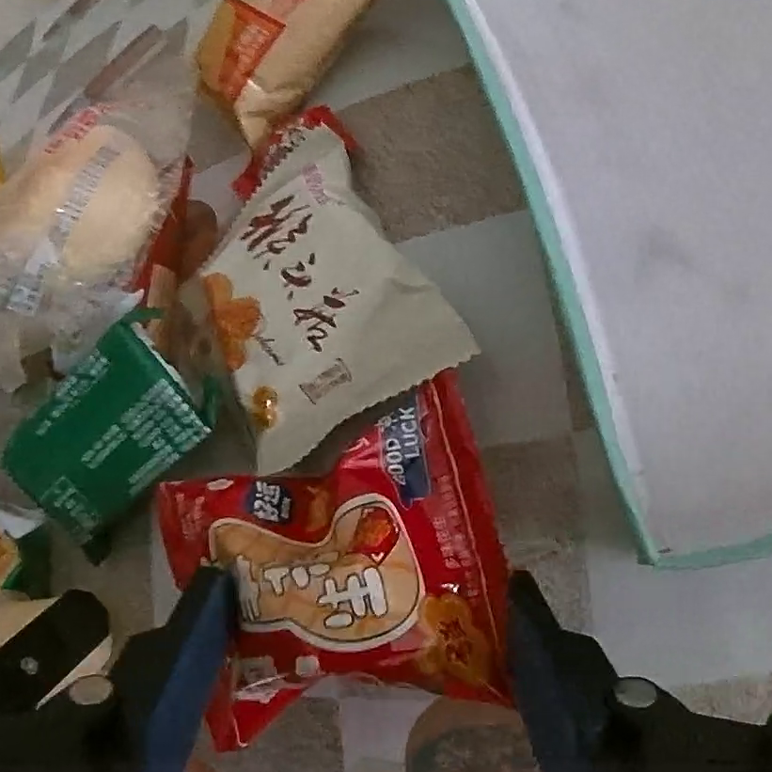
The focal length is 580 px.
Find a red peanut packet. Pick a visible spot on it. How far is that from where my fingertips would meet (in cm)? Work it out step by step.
Where the fingertips would meet: pixel (361, 586), depth: about 12.9 cm
Red peanut packet: pixel (374, 568), depth: about 11.1 cm
Forward = object depth - fingertip depth = 11.1 - 12.9 = -1.8 cm
Right of the fingertips: about 0.2 cm
Down from the fingertips: about -0.9 cm
Distance = sqrt(forward^2 + right^2 + down^2) = sqrt((-1.8)^2 + 0.2^2 + (-0.9)^2) = 2.0 cm
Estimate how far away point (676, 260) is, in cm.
12.1
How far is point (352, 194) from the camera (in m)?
0.151
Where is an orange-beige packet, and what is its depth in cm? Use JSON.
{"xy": [280, 24], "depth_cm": 15.4}
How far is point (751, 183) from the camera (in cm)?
11.3
